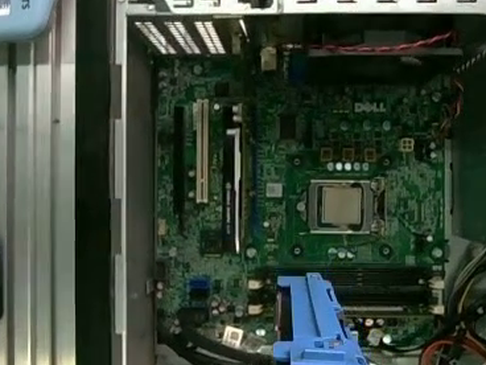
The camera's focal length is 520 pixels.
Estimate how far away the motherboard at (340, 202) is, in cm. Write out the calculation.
Physical size ≈ 24.1 cm
Edge pixels: (157, 202), (444, 202)
Size in the image = 444 - 157 = 287 px
Distance = focal length × physical size / size in the image = 520 × 24.1 / 287 = 43.7 cm
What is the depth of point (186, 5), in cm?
28.7
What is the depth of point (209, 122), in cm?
43.3
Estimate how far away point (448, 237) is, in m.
0.45
